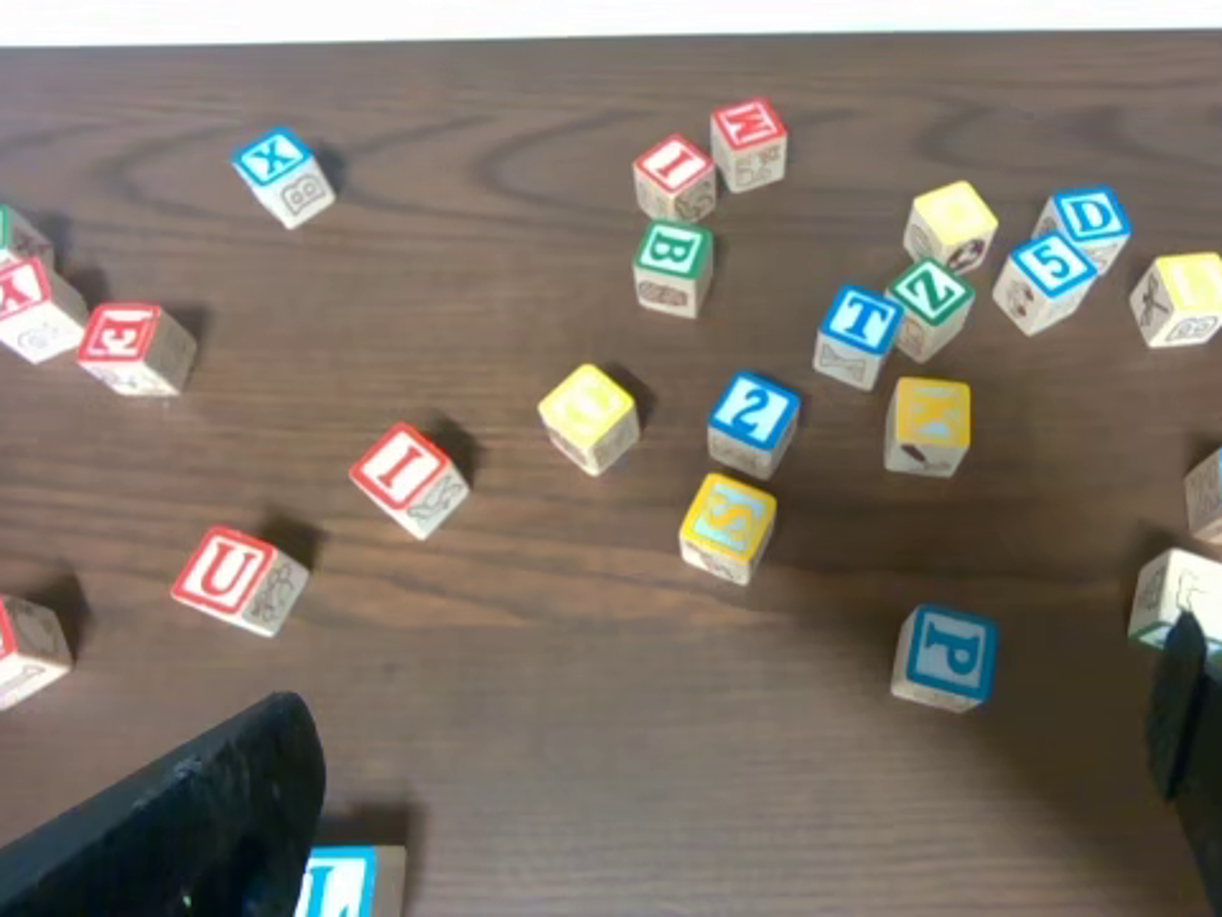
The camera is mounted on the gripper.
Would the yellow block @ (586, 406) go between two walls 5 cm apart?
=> Yes.
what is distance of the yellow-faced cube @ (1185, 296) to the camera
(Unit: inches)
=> About 14.5 in from the camera.
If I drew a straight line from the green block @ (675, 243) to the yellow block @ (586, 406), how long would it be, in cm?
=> Estimated: 9.3 cm.
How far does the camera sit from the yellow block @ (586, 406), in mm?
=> 343 mm.
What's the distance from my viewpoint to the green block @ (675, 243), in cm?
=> 38.1 cm from the camera.
